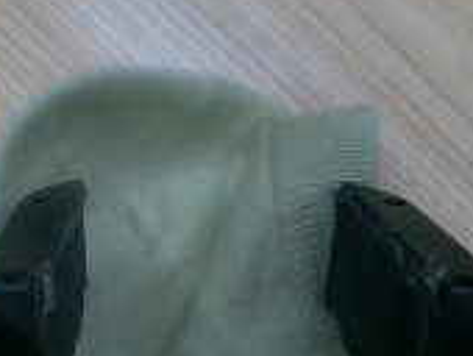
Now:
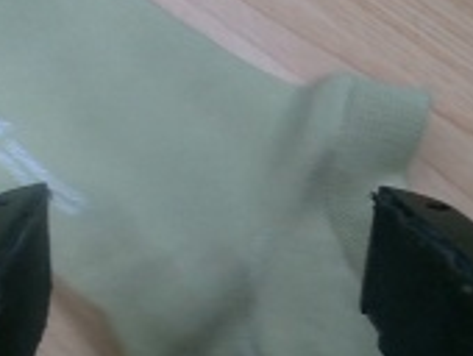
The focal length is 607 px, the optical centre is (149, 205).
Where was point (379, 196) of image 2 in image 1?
on the gripper
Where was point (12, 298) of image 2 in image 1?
on the gripper
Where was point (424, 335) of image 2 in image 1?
on the gripper
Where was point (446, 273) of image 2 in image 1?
on the gripper
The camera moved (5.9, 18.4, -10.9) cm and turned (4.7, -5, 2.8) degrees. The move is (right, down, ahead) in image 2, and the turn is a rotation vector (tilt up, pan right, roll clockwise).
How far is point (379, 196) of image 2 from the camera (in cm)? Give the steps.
Same point in image 1: it moves with the camera, so can't triangulate
Estimated depth ~ 9.6 cm
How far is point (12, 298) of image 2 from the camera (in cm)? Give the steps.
Same point in image 1: it moves with the camera, so can't triangulate
Estimated depth ~ 7.7 cm
